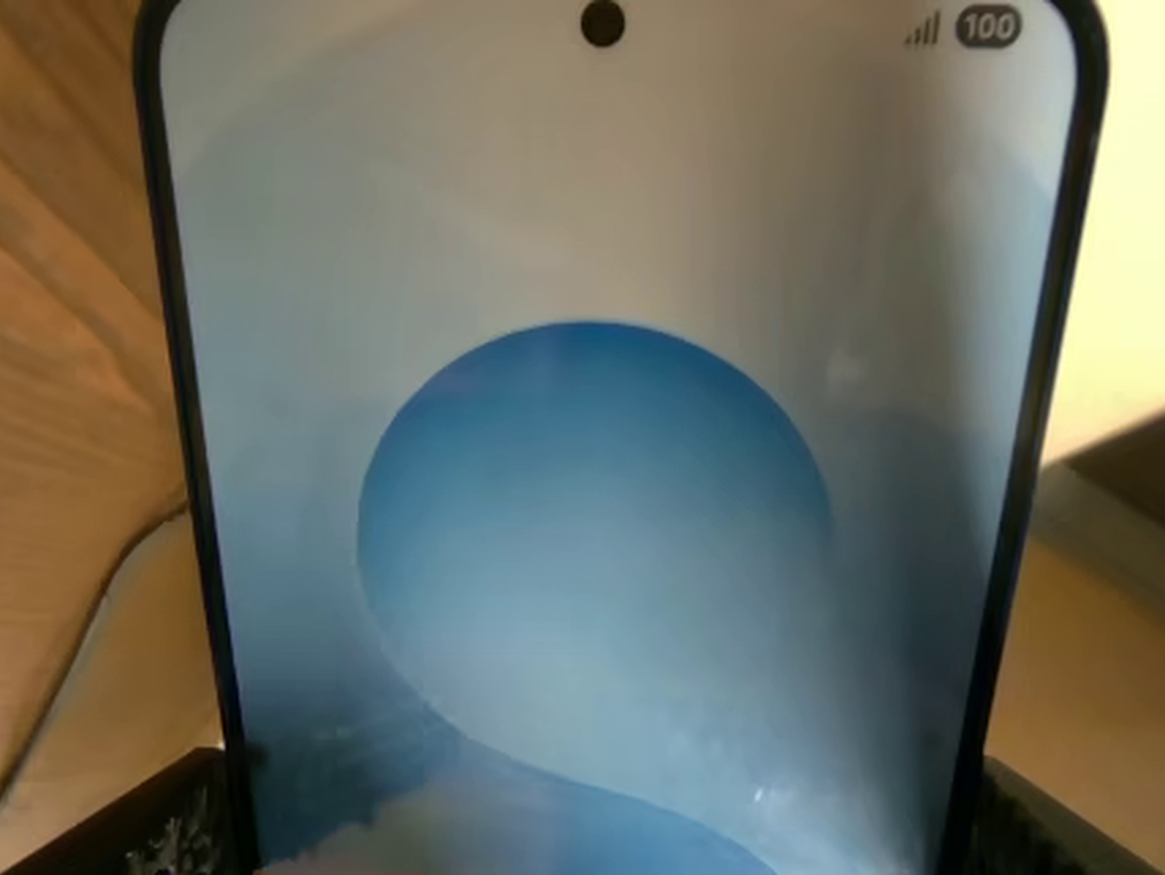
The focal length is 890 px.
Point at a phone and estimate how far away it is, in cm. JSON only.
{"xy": [617, 256], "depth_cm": 7.2}
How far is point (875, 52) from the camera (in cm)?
6.7
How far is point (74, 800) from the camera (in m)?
0.413
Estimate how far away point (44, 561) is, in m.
0.286
